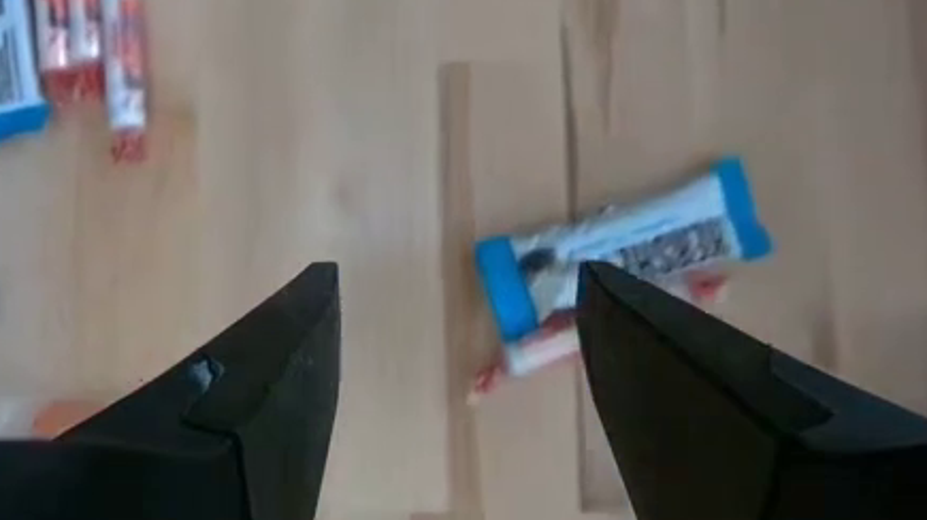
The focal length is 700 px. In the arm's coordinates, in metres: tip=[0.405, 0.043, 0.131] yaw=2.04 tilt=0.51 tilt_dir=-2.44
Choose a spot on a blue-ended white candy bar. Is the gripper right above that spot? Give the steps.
Blue-ended white candy bar: at (668, 237)
Where the gripper would land: (490, 286)
Error right in the image: about 0.056 m
Error up in the image: about 0.016 m
Image right, in the arm's axes = (cos(yaw), sin(yaw)) = (cos(2.04), sin(2.04)) = (-0.452, 0.892)
Image up, in the arm's axes = (-sin(yaw), cos(yaw)) = (-0.892, -0.452)
Move = error right * image right + error up * image up = 0.056 * (-0.452, 0.892) + 0.016 * (-0.892, -0.452) = (-0.040, 0.043) m
New position = tip + move = (0.405, 0.043) + (-0.040, 0.043) = (0.365, 0.086) m
Distance to move = sqrt((-0.040)^2 + 0.043^2) = 0.059 m
Lined up (within 0.02 m)? 0.059 >= 0.02, so no
